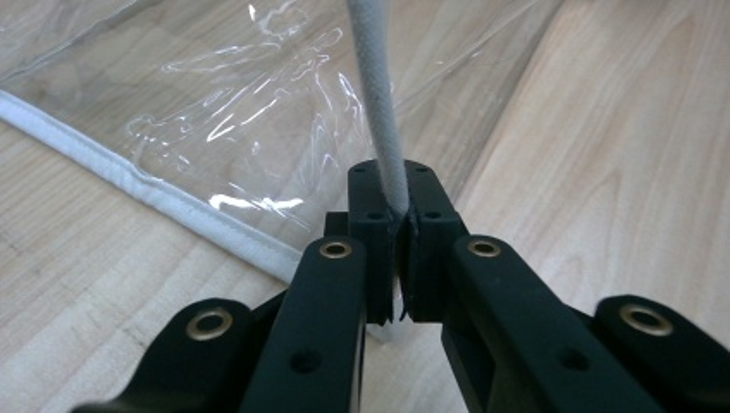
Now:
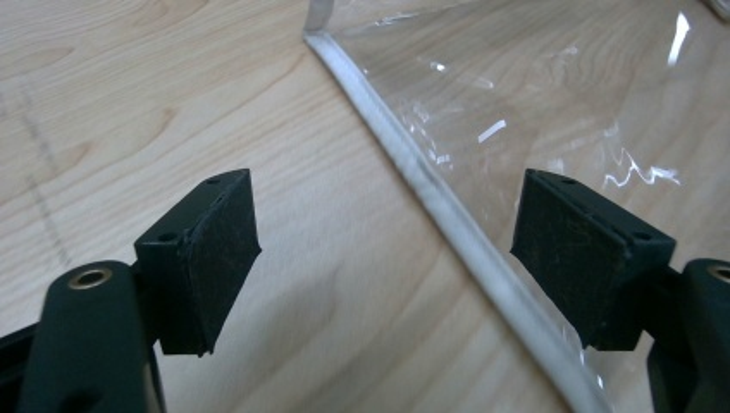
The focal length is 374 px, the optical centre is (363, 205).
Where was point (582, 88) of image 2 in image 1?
out of view
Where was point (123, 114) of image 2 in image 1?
out of view
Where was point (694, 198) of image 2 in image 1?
[509, 50]
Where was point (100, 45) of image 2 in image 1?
out of view
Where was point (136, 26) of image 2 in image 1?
out of view
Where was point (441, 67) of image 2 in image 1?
out of view
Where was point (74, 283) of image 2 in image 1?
on the gripper
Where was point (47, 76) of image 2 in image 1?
out of view
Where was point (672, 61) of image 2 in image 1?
out of view
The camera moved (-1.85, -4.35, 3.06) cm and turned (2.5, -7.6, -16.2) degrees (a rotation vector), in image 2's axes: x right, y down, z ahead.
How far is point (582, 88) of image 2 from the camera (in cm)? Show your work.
Match in image 1: out of view, so can't triangulate
Depth ~ 18.5 cm
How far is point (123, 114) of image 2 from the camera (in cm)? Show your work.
Match in image 1: out of view, so can't triangulate
Depth ~ 15.0 cm
